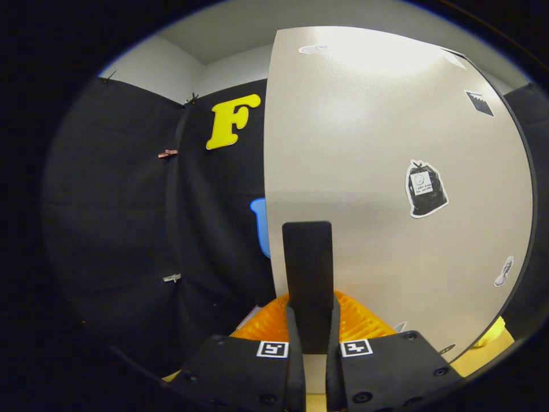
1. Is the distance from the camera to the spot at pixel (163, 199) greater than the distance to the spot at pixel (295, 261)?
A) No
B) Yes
B
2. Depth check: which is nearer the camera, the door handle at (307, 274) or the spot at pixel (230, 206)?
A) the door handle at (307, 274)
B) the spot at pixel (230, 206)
A
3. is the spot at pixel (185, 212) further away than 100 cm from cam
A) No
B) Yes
A
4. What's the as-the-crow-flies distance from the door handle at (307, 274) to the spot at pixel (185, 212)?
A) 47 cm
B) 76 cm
A
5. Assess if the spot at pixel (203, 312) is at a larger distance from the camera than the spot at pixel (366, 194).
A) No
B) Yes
B
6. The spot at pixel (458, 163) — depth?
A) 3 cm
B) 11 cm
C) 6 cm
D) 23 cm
B
